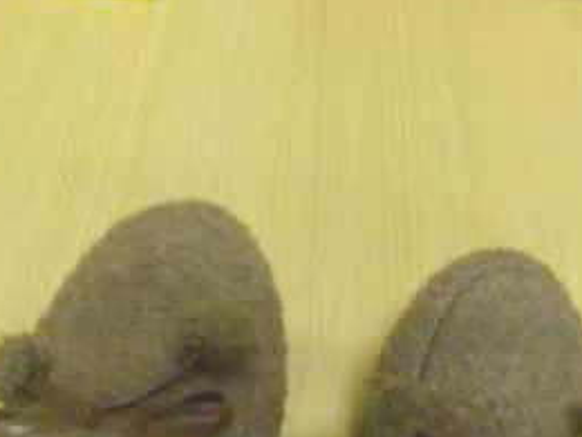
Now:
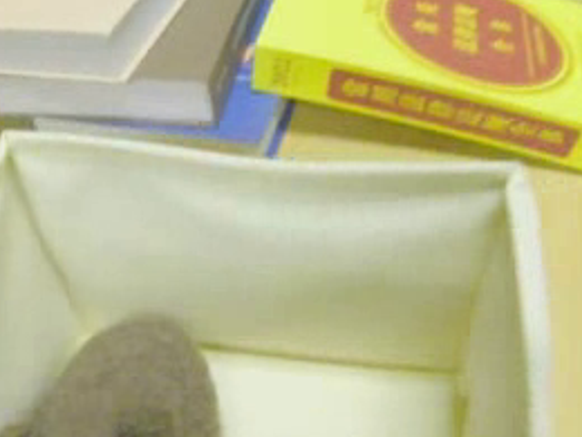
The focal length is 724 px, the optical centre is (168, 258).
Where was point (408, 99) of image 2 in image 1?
out of view
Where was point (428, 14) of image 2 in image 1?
out of view
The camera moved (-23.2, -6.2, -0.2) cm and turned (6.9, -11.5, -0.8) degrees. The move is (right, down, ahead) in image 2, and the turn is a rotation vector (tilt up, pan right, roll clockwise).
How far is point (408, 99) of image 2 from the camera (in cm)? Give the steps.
Match in image 1: out of view, so can't triangulate
Estimated depth ≈ 40.9 cm
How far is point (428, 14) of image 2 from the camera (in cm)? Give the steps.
Match in image 1: out of view, so can't triangulate
Estimated depth ≈ 44.0 cm
